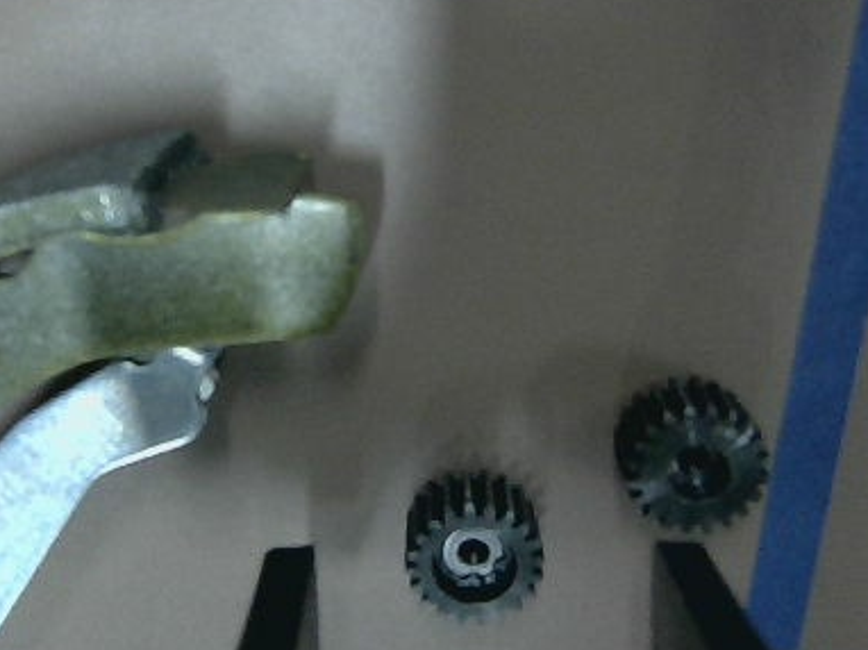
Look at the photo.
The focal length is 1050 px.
The bearing gear @ (691, 446) sits 1.6 inches from the gripper's fingertips.
